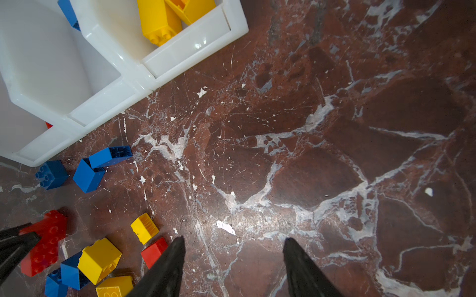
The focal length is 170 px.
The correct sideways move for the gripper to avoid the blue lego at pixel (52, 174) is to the right.
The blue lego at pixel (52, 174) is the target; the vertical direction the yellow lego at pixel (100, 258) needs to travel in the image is up.
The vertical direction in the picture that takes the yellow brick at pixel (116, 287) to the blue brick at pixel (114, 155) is up.
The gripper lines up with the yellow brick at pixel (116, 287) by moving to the left.
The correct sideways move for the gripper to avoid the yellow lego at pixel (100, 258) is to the right.
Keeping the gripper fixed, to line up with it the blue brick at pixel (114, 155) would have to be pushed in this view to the right.
